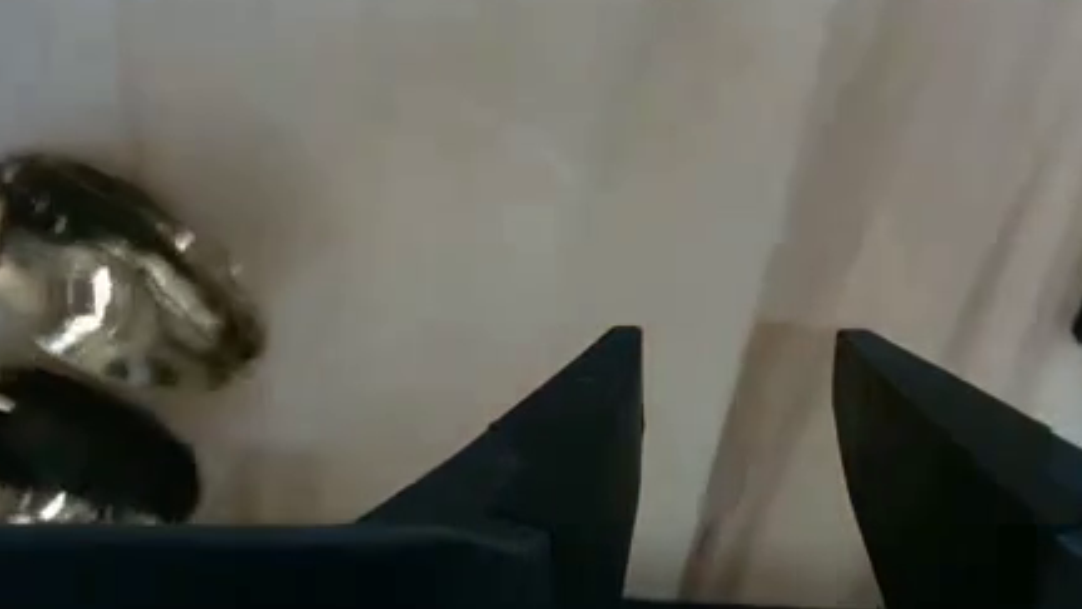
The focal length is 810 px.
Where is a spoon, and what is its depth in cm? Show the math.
Location: (121, 284)
Opposite edges: (25, 316), (110, 177)
Apparent span = sqrt((110 - 25)**2 + (316 - 177)**2) = 163 px
True span ~ 3.2 cm
Depth = focal length * true span / apparent span = 810 * 3.2 / 163 = 15.9 cm
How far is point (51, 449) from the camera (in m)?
0.154
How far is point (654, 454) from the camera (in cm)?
19.1
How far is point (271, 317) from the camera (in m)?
0.166
